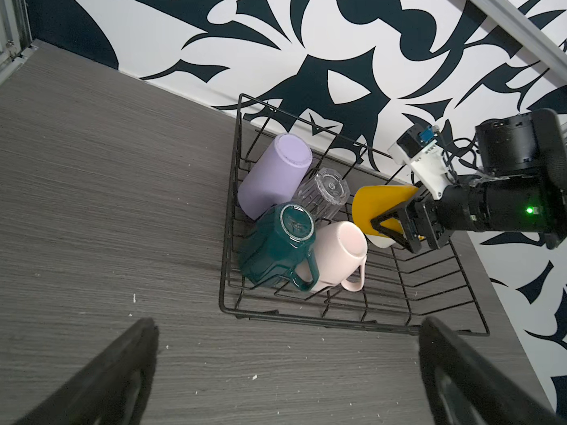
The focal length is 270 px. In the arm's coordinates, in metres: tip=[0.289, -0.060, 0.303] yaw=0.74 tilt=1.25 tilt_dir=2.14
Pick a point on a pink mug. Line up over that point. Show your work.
Pink mug: pixel (336, 255)
Spot straight below the gripper: (157, 411)
Offset right in the image ≈ 0.169 m
Offset up in the image ≈ 0.151 m
Image right, in the arm's axes = (cos(yaw), sin(yaw)) = (cos(0.74), sin(0.74)) = (0.738, 0.674)
Image up, in the arm's axes = (-sin(yaw), cos(yaw)) = (-0.674, 0.738)
Move = offset right × image right + offset up × image up = 0.169 × (0.738, 0.674) + 0.151 × (-0.674, 0.738) = (0.023, 0.225) m
Goal = tip + move = (0.289, -0.060) + (0.023, 0.225) = (0.312, 0.165) m
Distance to move = √(0.023² + 0.225²) = 0.226 m
Lined up before the move (within 0.02 m)? 0.226 ≥ 0.02, so no
